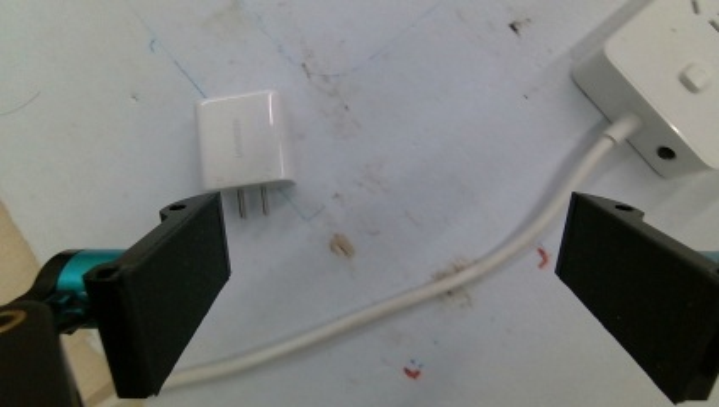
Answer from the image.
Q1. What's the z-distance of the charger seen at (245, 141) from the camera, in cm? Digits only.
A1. 18.8

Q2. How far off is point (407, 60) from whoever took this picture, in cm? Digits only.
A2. 21.8

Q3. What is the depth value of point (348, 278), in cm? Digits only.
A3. 20.7

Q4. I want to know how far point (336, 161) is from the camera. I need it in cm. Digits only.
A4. 21.3

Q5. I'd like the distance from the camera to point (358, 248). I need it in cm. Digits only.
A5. 20.8

